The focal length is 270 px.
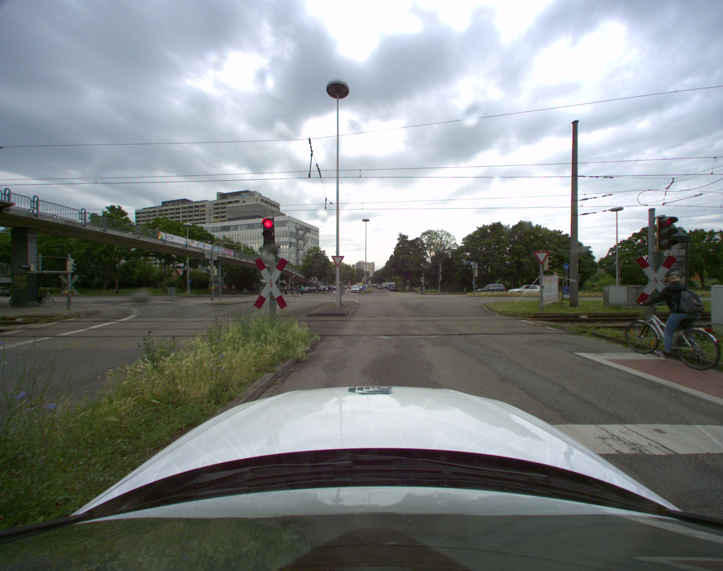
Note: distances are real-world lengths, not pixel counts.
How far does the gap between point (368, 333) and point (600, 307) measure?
1509cm

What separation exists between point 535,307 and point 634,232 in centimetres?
5949

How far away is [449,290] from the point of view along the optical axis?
61374mm

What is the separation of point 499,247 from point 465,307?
40292 millimetres

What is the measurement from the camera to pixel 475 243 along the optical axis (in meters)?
53.0

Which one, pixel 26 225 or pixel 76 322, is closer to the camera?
pixel 76 322

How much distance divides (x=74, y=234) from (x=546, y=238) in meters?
64.0

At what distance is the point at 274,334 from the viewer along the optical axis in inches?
205

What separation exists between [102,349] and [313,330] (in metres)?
5.19

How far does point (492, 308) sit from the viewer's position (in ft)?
50.6

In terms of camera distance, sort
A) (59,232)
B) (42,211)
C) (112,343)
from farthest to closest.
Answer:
(59,232)
(42,211)
(112,343)

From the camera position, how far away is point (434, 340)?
730 cm

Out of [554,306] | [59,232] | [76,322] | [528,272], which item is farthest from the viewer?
[528,272]

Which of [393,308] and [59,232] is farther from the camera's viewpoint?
[59,232]

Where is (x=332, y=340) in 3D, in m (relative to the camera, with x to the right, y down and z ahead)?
(-0.95, 1.53, 7.45)

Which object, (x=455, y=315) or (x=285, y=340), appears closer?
(x=285, y=340)

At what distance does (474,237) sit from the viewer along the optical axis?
54.3m

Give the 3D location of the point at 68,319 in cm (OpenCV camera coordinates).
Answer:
(-1454, 170, 1319)

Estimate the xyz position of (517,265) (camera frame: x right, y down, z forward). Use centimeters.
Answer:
(2970, -370, 5340)

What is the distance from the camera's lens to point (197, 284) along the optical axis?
208 feet

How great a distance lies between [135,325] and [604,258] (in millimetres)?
77834

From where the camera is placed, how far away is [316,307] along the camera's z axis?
681 inches

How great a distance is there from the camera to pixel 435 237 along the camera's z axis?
71.2m
